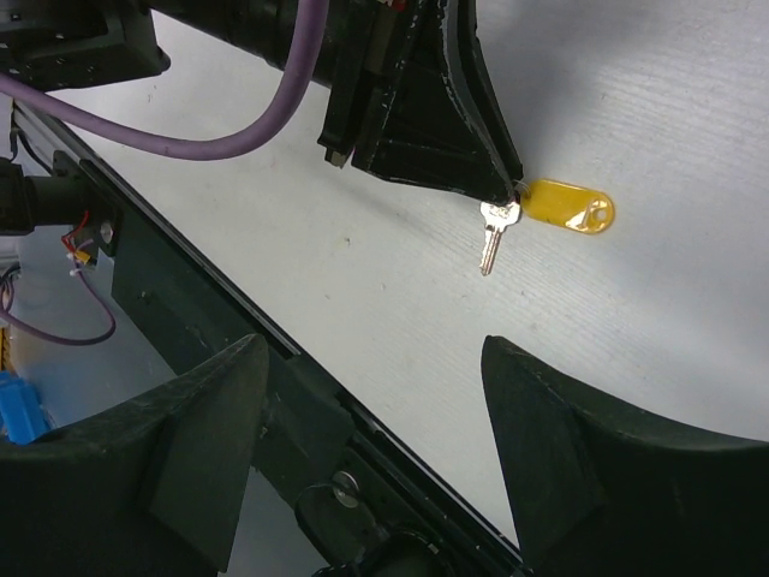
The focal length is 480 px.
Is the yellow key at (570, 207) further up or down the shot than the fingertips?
The yellow key at (570, 207) is further up in the shot.

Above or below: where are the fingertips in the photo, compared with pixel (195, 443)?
In the photo, the fingertips are above pixel (195, 443).

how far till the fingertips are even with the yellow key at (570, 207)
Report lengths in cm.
11.0 cm along the approach axis.

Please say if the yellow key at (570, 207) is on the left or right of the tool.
The answer is right.

